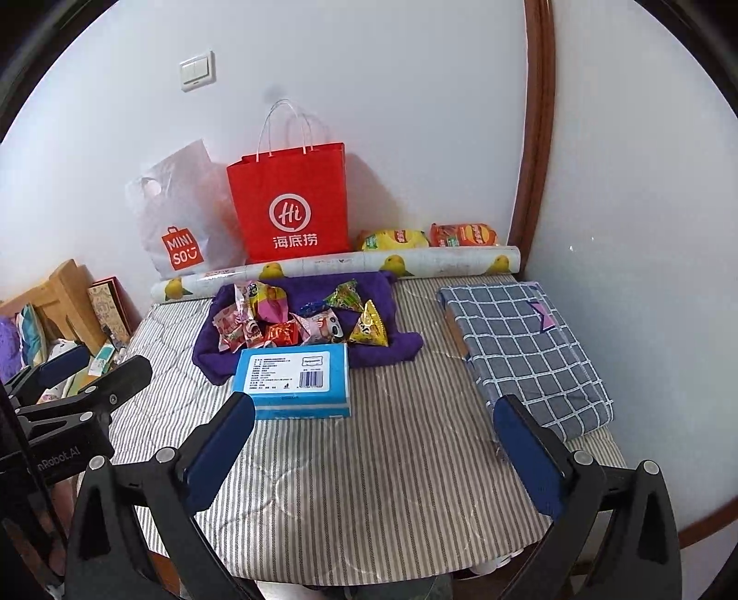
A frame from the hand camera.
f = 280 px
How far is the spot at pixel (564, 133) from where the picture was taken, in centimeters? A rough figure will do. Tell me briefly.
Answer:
Along the camera's viewing axis, the spot at pixel (564, 133) is 45 centimeters out.
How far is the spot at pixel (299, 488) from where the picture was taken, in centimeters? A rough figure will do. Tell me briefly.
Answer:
Along the camera's viewing axis, the spot at pixel (299, 488) is 29 centimeters out.
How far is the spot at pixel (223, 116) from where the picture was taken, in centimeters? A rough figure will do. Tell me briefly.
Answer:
Along the camera's viewing axis, the spot at pixel (223, 116) is 45 centimeters out.
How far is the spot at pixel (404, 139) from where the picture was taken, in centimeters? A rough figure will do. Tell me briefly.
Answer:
Along the camera's viewing axis, the spot at pixel (404, 139) is 56 centimeters out.
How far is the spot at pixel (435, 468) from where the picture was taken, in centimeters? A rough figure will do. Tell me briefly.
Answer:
Along the camera's viewing axis, the spot at pixel (435, 468) is 31 centimeters out.
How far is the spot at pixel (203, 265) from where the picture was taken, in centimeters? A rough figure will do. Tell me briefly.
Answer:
Along the camera's viewing axis, the spot at pixel (203, 265) is 53 centimeters out.
